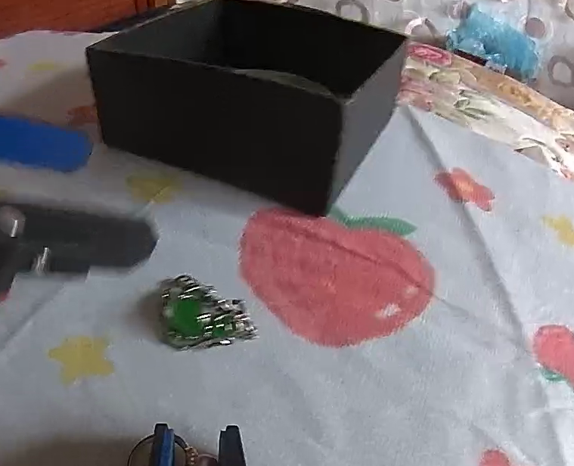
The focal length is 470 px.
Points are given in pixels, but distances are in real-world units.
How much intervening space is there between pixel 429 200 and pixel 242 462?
0.170 m

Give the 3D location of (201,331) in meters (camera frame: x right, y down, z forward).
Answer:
(-0.027, 0.031, 0.145)

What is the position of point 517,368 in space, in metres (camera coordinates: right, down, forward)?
(0.090, 0.046, 0.157)

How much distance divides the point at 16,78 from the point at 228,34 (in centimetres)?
16.9

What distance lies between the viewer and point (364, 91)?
181 mm

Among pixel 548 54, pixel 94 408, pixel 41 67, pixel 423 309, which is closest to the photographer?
pixel 94 408

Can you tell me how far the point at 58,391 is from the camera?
126 millimetres

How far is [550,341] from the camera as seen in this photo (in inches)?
6.69

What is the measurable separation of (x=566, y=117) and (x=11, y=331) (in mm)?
1370

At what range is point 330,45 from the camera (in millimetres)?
271

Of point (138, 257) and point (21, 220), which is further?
point (138, 257)

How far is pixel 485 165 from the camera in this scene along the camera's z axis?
26.7cm

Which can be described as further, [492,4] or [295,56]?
[492,4]

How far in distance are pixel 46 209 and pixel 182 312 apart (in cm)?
6.3

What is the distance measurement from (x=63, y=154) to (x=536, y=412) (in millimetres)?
199

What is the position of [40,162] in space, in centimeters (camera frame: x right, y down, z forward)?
(-8.9, -3.0, 15.5)

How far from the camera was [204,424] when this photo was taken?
126 millimetres

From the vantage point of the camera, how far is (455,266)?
0.193 meters

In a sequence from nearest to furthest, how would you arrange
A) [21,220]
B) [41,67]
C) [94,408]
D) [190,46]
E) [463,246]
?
[21,220] → [94,408] → [463,246] → [190,46] → [41,67]

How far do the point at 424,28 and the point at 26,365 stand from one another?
209.4 cm

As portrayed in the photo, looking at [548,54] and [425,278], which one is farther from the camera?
[548,54]

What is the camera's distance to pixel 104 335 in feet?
0.475

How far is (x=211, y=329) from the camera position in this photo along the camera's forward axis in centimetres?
14.5
